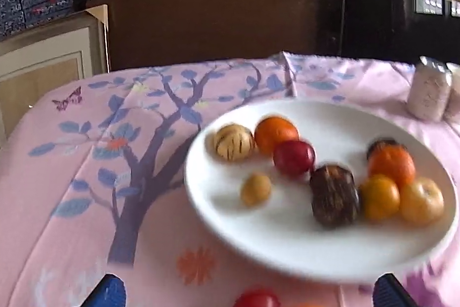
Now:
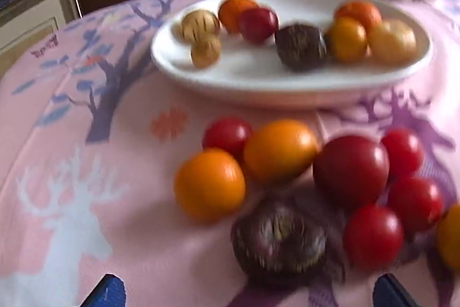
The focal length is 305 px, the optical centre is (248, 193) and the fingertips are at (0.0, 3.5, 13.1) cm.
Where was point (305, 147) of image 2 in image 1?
out of view
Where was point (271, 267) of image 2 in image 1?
out of view
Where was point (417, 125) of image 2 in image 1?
[427, 299]
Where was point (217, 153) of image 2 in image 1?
out of view
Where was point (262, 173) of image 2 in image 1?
out of view
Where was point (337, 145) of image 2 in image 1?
out of view
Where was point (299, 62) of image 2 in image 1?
[332, 222]
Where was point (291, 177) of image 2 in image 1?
out of view
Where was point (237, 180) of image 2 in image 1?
out of view
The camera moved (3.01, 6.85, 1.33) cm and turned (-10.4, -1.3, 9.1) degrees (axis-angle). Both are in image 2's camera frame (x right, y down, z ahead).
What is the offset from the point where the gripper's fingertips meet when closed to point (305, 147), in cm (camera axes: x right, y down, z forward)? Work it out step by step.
In image 1: out of view, so can't triangulate
Depth by eye ≈ 15.2 cm
Right of the camera = (x - centre x) * depth / focal length = (305 - 248) * 15.2 / 305 = 2.8 cm
Down from the camera = (y - centre y) * depth / focal length = (147 - 193) * 15.2 / 305 = -2.3 cm
Offset = (right, down, depth) - fingertips = (2.8, -2.3, 15.2) - (0.0, 3.5, 13.1) = (2.8, -5.8, 2.1) cm
Between the fingers? no
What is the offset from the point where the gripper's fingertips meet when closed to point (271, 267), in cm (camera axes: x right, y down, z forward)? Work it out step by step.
In image 1: out of view, so can't triangulate
Depth by eye ≈ 12.4 cm
Right of the camera = (x - centre x) * depth / focal length = (271 - 248) * 12.4 / 305 = 0.9 cm
Down from the camera = (y - centre y) * depth / focal length = (267 - 193) * 12.4 / 305 = 3.0 cm
Offset = (right, down, depth) - fingertips = (0.9, 3.0, 12.4) - (0.0, 3.5, 13.1) = (0.9, -0.5, -0.7) cm
Between the fingers? yes
